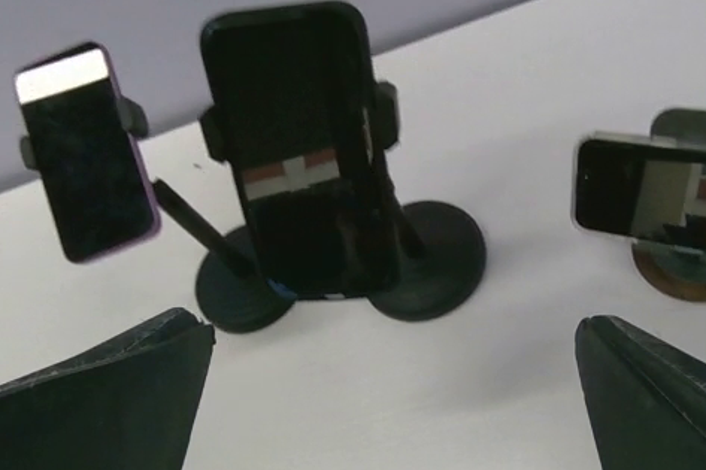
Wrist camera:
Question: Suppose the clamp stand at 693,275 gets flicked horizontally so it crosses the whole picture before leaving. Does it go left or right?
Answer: Left.

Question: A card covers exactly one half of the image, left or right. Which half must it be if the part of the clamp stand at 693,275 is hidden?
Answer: Right.

